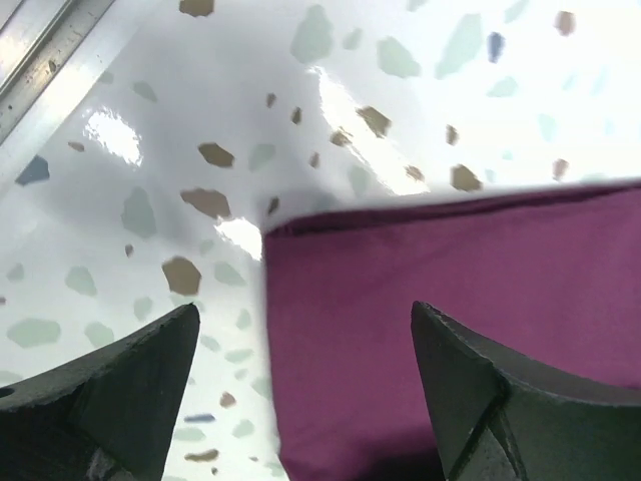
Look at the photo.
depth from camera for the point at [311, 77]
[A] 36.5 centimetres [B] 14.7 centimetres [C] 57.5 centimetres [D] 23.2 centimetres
[B]
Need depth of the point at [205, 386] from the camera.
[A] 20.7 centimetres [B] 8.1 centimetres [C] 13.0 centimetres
[A]
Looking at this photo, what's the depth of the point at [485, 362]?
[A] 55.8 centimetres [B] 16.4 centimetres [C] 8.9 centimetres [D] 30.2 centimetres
[C]
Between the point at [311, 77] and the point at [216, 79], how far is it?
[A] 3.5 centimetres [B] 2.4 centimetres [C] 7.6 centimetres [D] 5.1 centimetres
[A]
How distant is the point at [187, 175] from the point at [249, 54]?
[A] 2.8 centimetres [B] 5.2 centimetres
[B]
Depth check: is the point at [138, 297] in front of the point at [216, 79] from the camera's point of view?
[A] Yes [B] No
[B]
